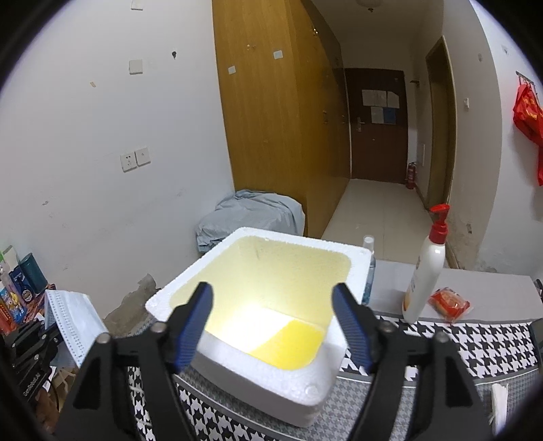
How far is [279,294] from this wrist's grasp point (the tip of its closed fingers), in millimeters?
177

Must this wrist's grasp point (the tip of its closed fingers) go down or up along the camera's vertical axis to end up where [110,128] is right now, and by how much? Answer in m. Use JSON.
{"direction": "up", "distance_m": 0.524}

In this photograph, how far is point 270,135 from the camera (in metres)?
1.28

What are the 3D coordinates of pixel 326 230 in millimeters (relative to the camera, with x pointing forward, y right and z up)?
(2072, 554, 8)

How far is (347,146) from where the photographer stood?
9.923 feet

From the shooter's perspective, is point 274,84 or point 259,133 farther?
point 259,133

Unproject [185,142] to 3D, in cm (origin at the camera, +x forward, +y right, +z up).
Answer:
(111.2, -52.8, 54.0)

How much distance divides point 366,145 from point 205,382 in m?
3.79

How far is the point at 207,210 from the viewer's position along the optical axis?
1399 millimetres

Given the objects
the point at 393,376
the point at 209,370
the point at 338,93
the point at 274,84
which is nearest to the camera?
the point at 393,376

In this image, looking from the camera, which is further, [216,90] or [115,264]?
[216,90]

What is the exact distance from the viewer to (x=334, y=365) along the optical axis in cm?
10.8

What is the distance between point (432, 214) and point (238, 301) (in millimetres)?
2775

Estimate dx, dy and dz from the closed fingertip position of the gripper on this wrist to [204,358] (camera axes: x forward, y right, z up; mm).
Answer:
(2, -52, -61)

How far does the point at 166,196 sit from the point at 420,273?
119.2 centimetres

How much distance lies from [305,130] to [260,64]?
55.6cm

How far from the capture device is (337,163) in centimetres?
231.9

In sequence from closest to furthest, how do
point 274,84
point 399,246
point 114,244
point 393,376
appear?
point 393,376 → point 114,244 → point 274,84 → point 399,246

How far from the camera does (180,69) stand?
90.5cm

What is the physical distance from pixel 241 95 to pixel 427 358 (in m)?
1.54

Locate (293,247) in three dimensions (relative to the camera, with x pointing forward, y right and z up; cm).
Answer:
(24.6, 2.6, -1.9)

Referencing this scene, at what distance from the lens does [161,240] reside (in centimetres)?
107.5

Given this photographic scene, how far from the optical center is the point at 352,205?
2559 millimetres

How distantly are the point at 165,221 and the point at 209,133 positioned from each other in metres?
0.67

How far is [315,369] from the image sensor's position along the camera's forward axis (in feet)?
0.35

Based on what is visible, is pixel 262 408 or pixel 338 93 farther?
pixel 338 93

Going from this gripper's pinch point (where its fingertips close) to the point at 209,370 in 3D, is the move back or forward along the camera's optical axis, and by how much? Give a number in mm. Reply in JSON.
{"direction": "forward", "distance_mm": 28}
